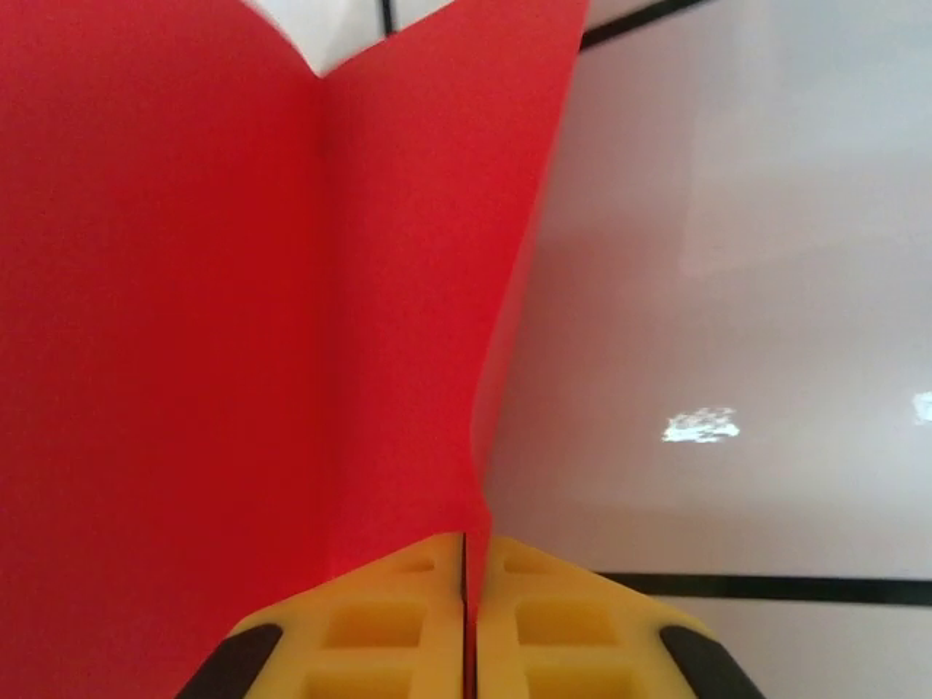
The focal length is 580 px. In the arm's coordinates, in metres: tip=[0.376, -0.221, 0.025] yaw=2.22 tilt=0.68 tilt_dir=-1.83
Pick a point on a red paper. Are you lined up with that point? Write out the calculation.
Red paper: pixel (220, 319)
Where the gripper would land if lowered vertically: (516, 535)
Gap right in the image ≈ -0.044 m
Gap up in the image ≈ 0.041 m
Image right, in the arm's axes = (cos(yaw), sin(yaw)) = (cos(2.22), sin(2.22)) = (-0.605, 0.797)
Image up, in the arm's axes = (-sin(yaw), cos(yaw)) = (-0.797, -0.605)
Move = gap right × image right + gap up × image up = -0.044 × (-0.605, 0.797) + 0.041 × (-0.797, -0.605) = (-0.006, -0.060) m
Goal = tip + move = (0.376, -0.221) + (-0.006, -0.060) = (0.370, -0.281) m
Distance to move = √((-0.006)² + (-0.060)²) = 0.060 m
Lined up (within 0.02 m)? 0.060 ≥ 0.02, so no
